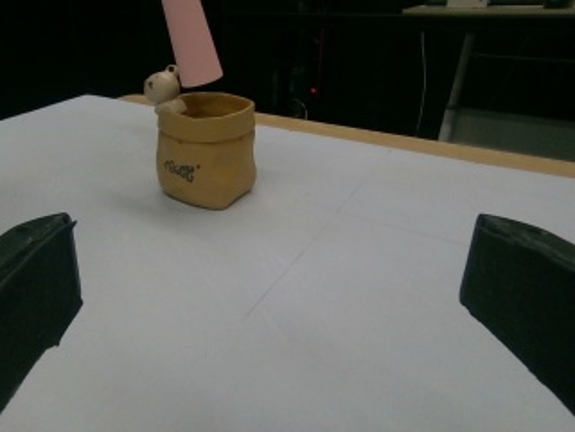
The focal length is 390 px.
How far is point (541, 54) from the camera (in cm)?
131.5
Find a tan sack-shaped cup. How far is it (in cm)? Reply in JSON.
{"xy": [207, 153], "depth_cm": 29.3}
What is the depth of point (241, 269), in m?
0.25
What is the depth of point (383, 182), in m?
0.35
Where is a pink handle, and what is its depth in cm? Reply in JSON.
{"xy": [191, 40], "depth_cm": 25.9}
